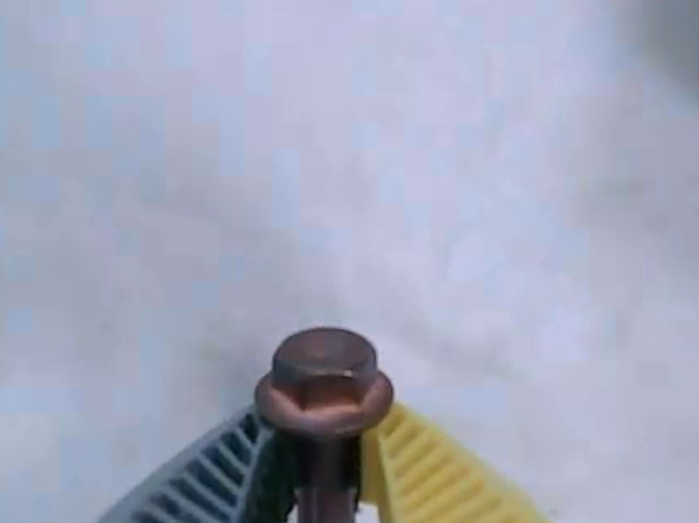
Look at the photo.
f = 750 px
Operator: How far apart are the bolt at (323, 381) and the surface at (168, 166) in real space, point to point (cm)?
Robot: In the real scene, the bolt at (323, 381) and the surface at (168, 166) are separated by 7 centimeters, point to point.
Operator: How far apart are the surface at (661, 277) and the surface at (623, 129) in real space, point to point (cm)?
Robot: In the real scene, the surface at (661, 277) and the surface at (623, 129) are separated by 3 centimeters, point to point.
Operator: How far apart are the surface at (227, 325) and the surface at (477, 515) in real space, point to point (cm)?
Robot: In the real scene, the surface at (227, 325) and the surface at (477, 515) are separated by 8 centimeters, point to point.
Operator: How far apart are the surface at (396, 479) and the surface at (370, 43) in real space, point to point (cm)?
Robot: In the real scene, the surface at (396, 479) and the surface at (370, 43) are separated by 9 centimeters, point to point.
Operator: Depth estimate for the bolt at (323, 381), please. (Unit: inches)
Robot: The bolt at (323, 381) lies at roughly 5 inches from the camera.
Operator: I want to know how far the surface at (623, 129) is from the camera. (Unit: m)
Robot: The depth of the surface at (623, 129) is 0.15 meters.
